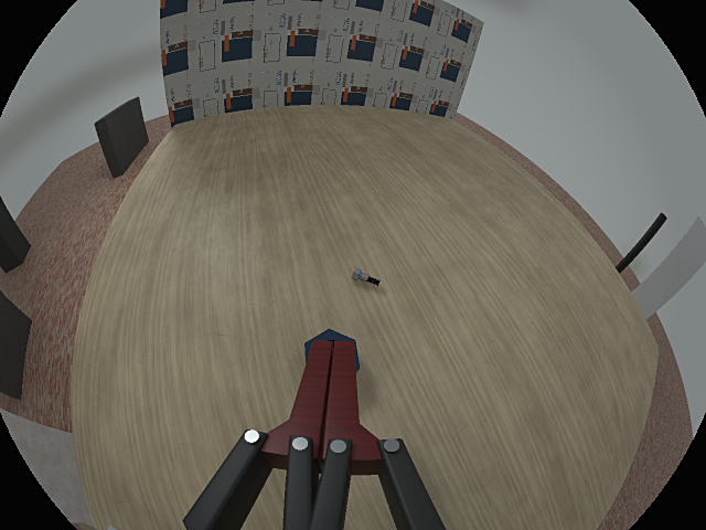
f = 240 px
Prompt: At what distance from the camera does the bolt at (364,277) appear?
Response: 7.5 inches

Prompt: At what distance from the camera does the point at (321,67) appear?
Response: 18.1 inches

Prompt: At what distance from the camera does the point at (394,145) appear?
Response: 15.8 inches

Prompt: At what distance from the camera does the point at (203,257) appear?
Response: 7.3 inches

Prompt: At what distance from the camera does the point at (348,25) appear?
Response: 15.0 inches

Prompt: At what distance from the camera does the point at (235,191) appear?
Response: 9.9 inches

